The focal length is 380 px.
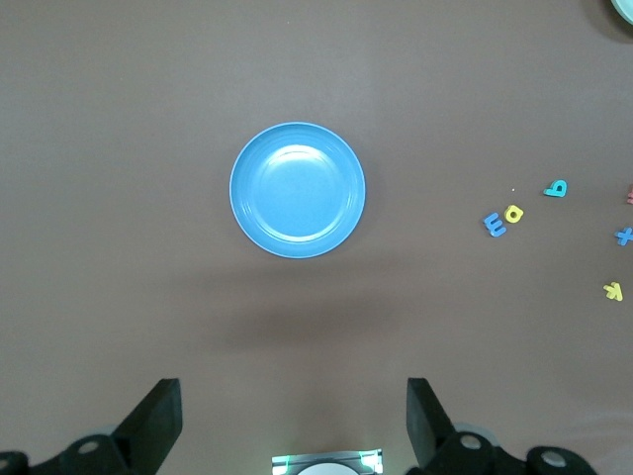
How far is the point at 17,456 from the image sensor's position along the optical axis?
9.9cm

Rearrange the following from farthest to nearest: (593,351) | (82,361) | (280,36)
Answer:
(593,351)
(82,361)
(280,36)

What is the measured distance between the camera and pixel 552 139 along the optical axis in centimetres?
58.8

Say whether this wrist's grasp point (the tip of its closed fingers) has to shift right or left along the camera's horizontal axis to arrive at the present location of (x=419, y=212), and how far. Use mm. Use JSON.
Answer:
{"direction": "right", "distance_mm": 167}

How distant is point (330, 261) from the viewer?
60.4 cm

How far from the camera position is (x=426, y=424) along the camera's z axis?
0.121 m

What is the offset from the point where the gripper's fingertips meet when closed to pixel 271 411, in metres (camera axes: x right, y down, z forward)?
(-0.071, 0.224, 0.481)

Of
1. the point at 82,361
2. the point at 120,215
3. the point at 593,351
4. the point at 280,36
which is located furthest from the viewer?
the point at 593,351

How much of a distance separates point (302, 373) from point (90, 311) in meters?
0.351

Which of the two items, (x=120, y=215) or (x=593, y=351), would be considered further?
(x=593, y=351)

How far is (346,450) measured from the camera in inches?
26.21

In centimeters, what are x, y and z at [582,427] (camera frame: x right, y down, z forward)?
(47.0, 33.3, 68.0)

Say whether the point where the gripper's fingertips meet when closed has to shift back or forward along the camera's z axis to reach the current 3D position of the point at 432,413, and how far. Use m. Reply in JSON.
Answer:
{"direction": "back", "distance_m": 0.043}

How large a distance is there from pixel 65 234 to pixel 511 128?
2.285ft

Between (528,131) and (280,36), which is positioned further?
(528,131)

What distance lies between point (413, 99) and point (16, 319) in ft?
2.292

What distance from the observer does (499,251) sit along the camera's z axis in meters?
0.615

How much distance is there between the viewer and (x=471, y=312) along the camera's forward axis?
2.067 ft

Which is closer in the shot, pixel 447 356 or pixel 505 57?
pixel 505 57

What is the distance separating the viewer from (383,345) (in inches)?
24.90

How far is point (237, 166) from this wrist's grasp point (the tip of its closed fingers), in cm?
43.5

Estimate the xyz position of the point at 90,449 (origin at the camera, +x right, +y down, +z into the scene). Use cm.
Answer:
(-6.1, 5.5, 10.1)

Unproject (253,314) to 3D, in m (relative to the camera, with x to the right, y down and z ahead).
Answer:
(-0.105, 0.116, 0.613)

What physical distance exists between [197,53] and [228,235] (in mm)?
262

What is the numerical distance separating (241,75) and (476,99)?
347 millimetres

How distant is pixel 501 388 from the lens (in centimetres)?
65.8

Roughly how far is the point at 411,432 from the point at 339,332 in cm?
48.8
